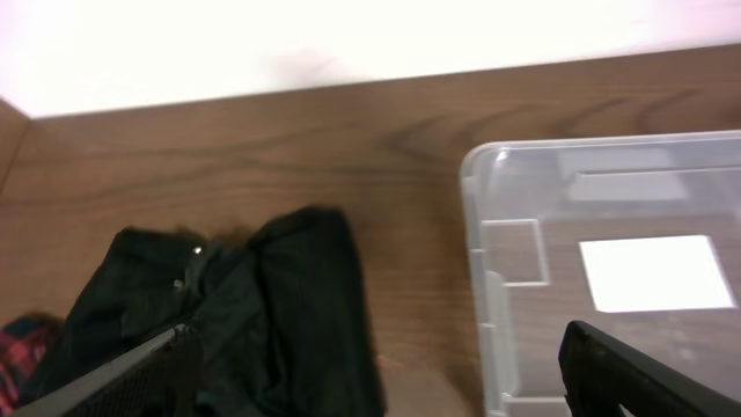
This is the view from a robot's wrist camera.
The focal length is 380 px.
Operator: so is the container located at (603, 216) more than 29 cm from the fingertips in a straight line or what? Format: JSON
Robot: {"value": true}
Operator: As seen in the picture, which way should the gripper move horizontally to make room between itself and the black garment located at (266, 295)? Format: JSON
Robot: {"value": "right"}
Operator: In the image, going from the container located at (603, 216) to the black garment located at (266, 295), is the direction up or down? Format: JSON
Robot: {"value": "down"}
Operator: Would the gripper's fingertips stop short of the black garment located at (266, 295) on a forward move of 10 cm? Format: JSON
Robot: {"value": true}
